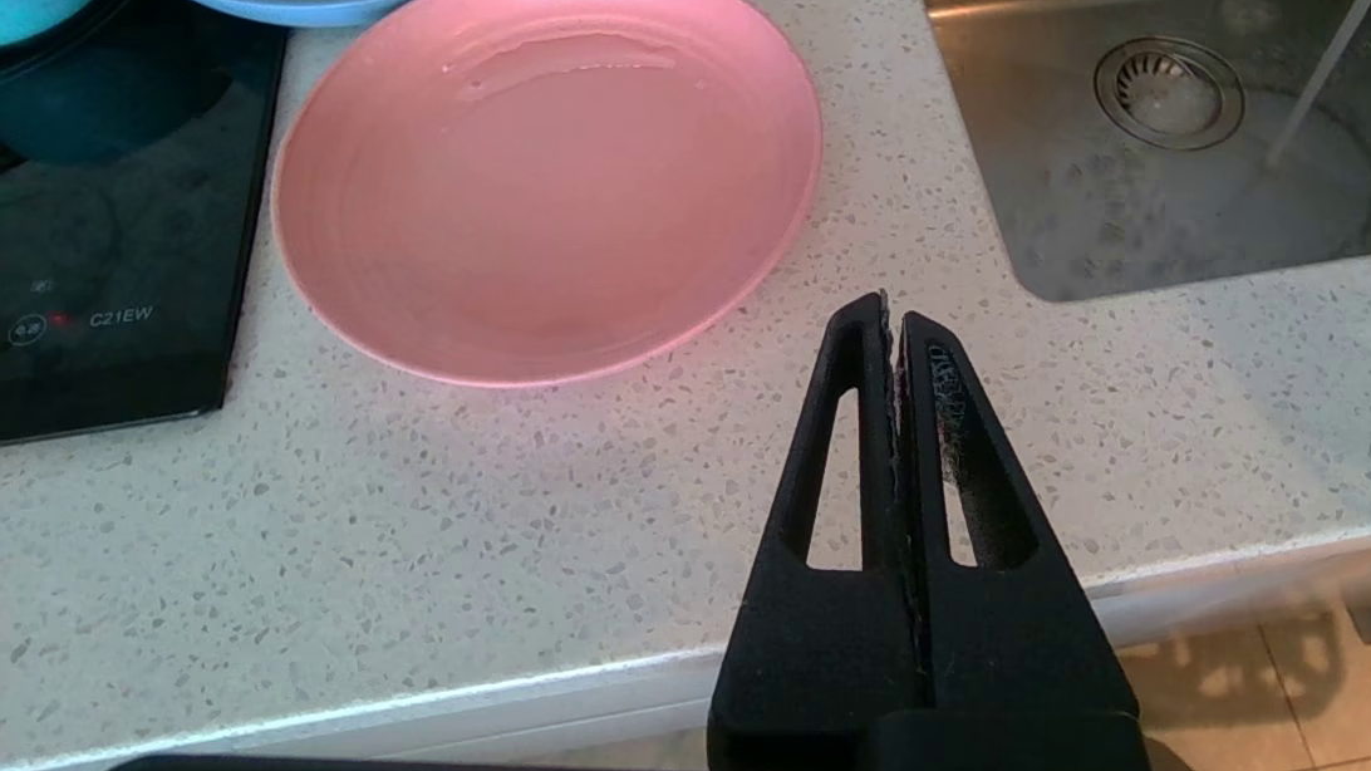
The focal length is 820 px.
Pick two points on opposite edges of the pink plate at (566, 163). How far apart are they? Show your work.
True size ~ 20.2 cm
Opposite edges: (290, 272), (805, 70)
Size in pixels = sqrt((805 - 290)**2 + (272 - 70)**2) = 553 px
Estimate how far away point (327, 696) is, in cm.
24.5
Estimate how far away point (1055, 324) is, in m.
0.291
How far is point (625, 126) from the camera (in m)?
0.346
